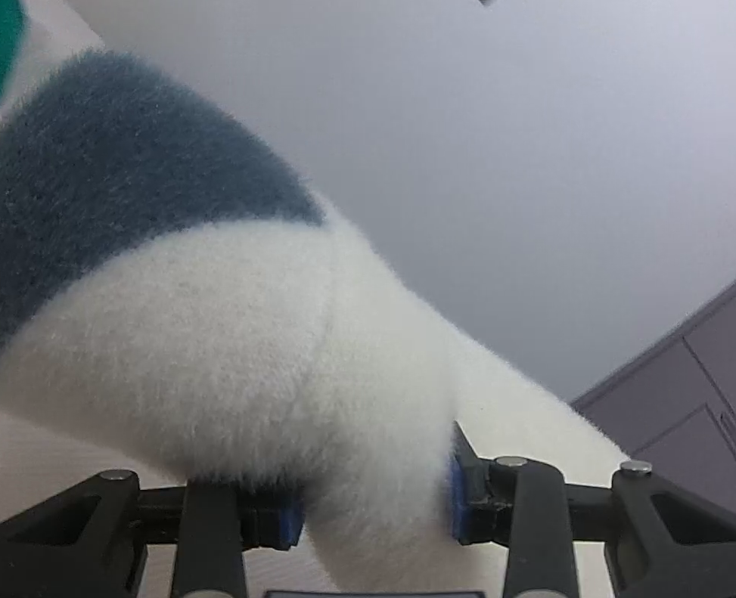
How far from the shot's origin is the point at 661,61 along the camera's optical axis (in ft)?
4.257

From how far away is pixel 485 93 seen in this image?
1.428m

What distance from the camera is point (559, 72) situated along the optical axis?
137.1cm

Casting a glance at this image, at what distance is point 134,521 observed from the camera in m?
0.086

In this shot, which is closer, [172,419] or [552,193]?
[172,419]

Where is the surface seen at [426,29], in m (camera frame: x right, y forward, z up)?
(0.154, 1.385, 0.729)

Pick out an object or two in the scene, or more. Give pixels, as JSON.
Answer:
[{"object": "blue-grey band", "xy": [113, 161]}]

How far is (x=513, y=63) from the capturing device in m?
1.384

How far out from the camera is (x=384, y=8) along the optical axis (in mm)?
1374

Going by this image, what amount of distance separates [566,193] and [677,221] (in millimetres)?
361

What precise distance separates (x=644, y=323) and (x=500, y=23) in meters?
1.005

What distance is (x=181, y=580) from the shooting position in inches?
2.52

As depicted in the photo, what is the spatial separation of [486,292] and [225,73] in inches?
39.35

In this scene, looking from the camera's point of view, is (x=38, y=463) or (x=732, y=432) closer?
(x=38, y=463)

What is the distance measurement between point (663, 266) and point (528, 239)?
1.438 ft

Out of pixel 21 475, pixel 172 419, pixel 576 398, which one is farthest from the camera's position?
pixel 576 398

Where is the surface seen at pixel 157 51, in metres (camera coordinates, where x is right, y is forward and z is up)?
(-0.624, 1.447, 0.725)

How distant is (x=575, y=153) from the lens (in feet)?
4.750
